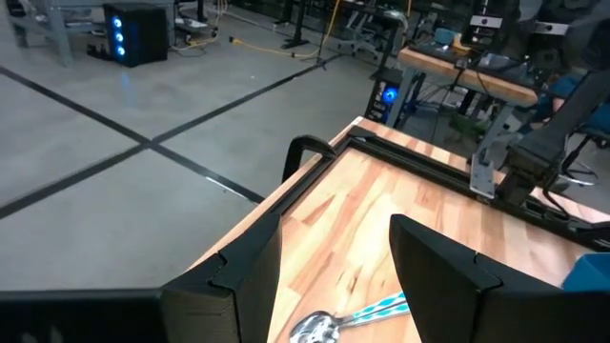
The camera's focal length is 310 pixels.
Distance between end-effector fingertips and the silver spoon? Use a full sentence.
Distance from the claw tips to the silver spoon is estimated at 28.5 centimeters.
